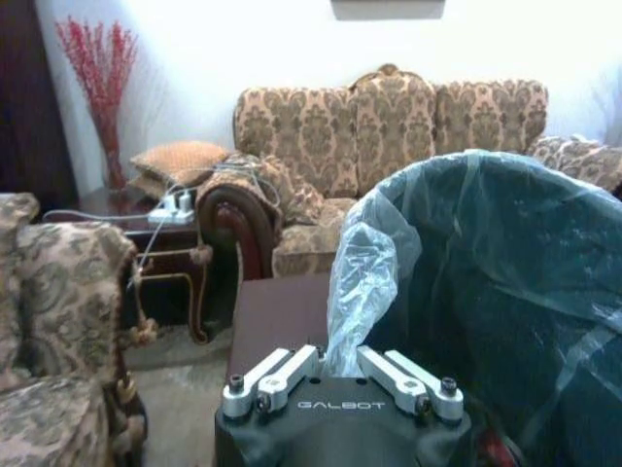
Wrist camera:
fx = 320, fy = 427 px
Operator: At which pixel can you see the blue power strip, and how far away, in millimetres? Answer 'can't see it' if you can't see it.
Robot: can't see it
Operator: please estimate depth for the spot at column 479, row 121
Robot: approximately 2009 millimetres
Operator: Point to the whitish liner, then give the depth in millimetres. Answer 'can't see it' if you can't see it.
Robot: column 362, row 282, 192 millimetres
